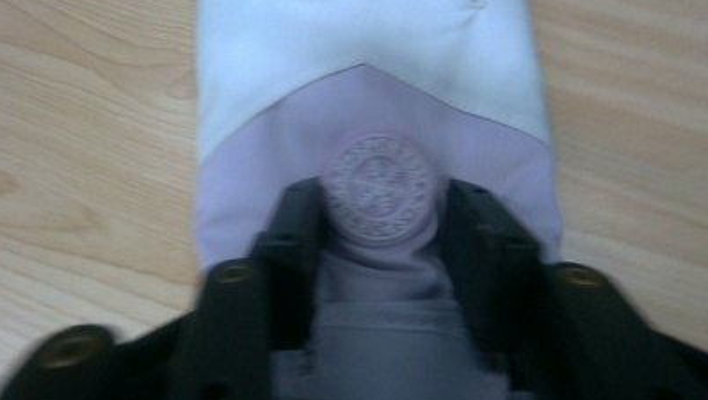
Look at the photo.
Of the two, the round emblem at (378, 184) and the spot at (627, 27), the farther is the spot at (627, 27).
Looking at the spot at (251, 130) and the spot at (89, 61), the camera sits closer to the spot at (251, 130).
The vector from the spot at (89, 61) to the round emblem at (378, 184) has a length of 13 cm.
